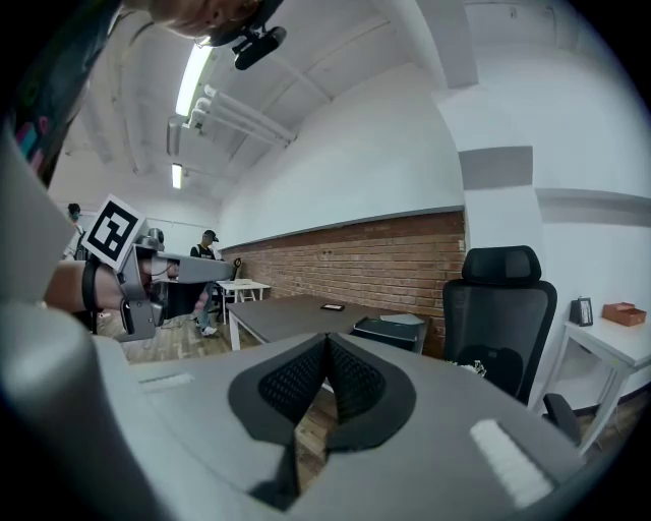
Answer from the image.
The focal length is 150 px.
Estimate the true distance between pixel (395, 178) and pixel (223, 221).
A) 494 cm
B) 828 cm
Answer: A)
Guess how far pixel (216, 154) is from the lens.
A) 243 cm
B) 953 cm
C) 481 cm
D) 1888 cm
Answer: A)
From where this photo was taken, how far away is pixel (321, 199)?
A) 392 cm
B) 136 cm
C) 666 cm
D) 231 cm
Answer: B)
Check whether the distance from the camera to pixel (306, 223) exceeds 60 cm.
A) Yes
B) No
Answer: A)
Seen from the camera, which is farther off, pixel (193, 192) or pixel (395, 178)?
A) pixel (193, 192)
B) pixel (395, 178)
Answer: A)
Could you estimate how far pixel (194, 216) is from the camera?
A) 274 cm
B) 802 cm
C) 561 cm
D) 392 cm
Answer: D)
